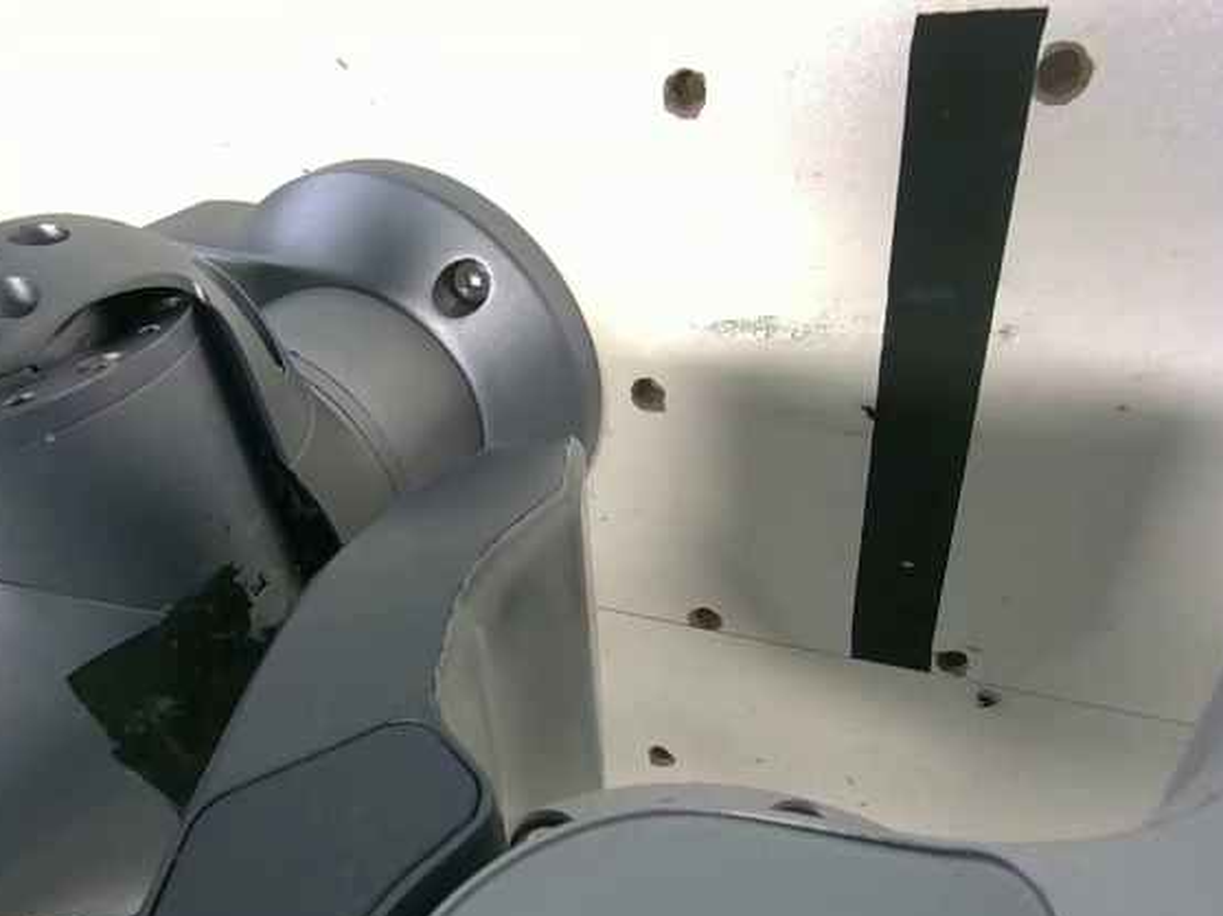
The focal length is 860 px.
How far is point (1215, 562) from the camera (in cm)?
17.7
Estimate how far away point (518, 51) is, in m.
0.172
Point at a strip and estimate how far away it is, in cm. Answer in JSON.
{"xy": [936, 331], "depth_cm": 17.2}
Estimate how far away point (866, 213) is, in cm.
16.4
